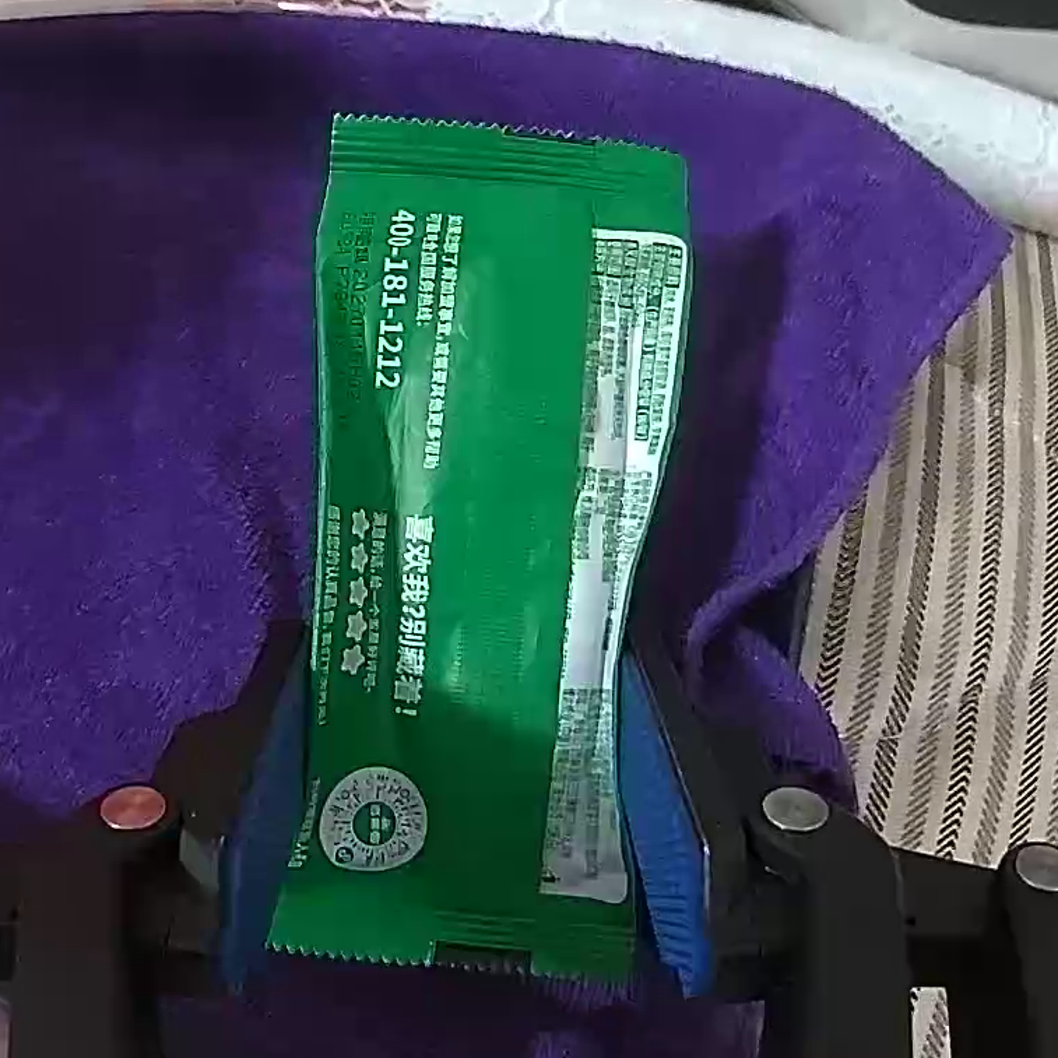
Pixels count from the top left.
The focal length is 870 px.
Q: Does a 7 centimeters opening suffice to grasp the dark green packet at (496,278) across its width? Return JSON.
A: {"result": true}
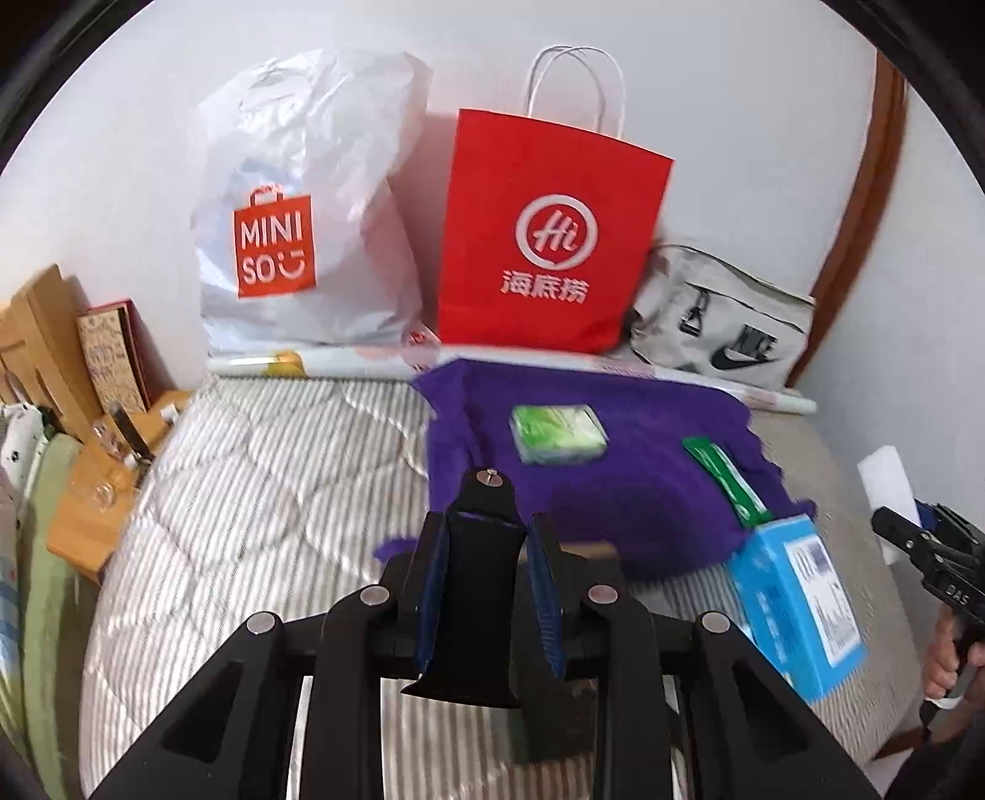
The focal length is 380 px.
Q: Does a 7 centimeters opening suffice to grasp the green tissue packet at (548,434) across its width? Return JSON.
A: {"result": true}
